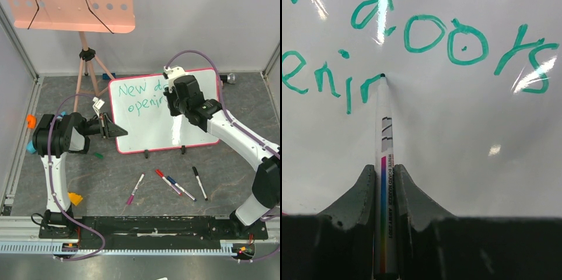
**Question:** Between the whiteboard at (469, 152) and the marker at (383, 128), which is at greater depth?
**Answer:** the whiteboard

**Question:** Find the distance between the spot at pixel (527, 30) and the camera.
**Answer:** approximately 0.149 m

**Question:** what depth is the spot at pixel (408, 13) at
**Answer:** approximately 0.151 m

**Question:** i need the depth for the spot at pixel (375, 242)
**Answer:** approximately 0.098 m

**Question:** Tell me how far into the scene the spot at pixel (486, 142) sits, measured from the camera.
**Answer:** approximately 0.189 m

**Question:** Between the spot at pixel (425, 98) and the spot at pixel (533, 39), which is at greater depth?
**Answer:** the spot at pixel (425, 98)

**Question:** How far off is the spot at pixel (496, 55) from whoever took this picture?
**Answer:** approximately 0.158 m

